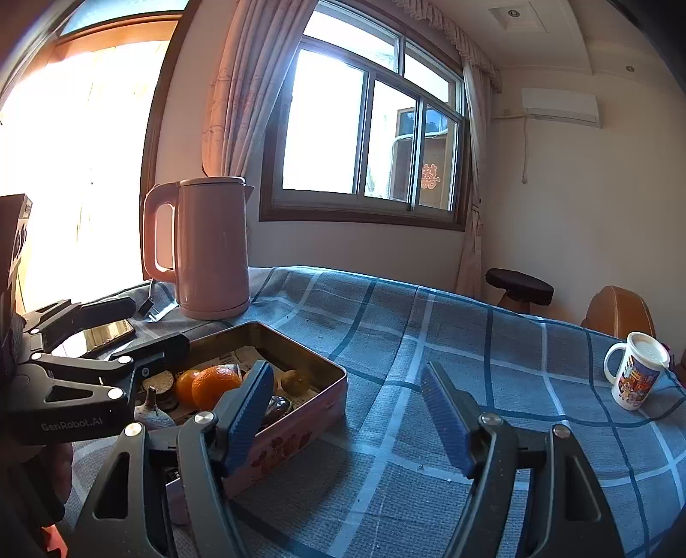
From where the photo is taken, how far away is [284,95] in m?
0.962

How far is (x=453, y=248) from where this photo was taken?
2166 millimetres

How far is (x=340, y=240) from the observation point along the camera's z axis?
4.689ft

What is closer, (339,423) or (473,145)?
(339,423)

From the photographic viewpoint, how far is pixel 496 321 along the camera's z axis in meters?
0.374

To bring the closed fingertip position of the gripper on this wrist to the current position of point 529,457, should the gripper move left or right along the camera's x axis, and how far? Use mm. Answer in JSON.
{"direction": "right", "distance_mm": 59}

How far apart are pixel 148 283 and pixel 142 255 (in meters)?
0.639

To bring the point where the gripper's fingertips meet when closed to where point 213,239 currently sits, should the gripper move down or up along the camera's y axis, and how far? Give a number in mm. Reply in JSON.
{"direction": "up", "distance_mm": 125}

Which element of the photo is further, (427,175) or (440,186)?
(440,186)

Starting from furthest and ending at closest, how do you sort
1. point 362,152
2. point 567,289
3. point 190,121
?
point 567,289
point 362,152
point 190,121

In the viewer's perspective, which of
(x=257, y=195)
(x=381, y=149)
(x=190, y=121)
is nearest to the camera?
(x=190, y=121)

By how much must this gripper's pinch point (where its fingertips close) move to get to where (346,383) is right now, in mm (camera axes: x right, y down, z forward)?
(0, 42, 98)

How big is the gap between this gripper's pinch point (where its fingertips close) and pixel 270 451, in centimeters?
9.9

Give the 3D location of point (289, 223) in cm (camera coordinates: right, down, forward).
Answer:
(-27.2, -34.5, 121.6)

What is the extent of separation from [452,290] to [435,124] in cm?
152.4

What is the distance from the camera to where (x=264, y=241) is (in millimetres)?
1164

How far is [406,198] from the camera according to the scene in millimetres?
1810

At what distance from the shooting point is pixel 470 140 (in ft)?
6.135

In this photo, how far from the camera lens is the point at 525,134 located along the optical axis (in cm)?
170.4

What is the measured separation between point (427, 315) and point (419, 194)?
66.32 inches

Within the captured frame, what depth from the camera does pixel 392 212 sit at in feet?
5.436

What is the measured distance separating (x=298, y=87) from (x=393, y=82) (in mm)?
731

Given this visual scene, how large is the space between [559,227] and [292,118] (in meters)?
2.243

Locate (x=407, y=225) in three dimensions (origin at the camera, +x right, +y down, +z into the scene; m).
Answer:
(0.426, -0.480, 1.731)

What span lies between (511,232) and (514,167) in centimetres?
64.5

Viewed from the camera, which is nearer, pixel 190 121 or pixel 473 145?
pixel 190 121

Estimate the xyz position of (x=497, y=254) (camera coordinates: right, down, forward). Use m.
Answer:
(1.462, -0.399, 2.227)
